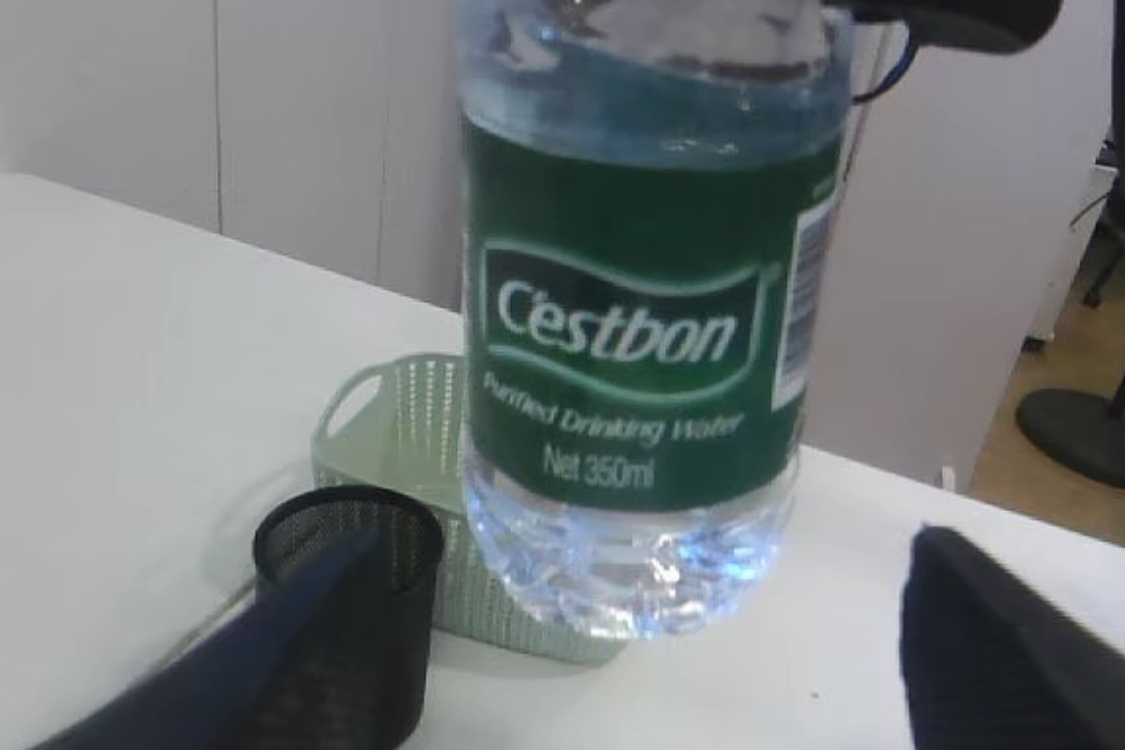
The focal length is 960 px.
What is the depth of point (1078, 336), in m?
3.058
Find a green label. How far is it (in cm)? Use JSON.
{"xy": [642, 297], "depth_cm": 16.2}
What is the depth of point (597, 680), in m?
0.518
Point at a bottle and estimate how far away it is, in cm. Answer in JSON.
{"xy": [656, 59], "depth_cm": 15.1}
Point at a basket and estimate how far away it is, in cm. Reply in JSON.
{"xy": [399, 442], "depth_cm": 62.7}
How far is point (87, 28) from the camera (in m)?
1.037
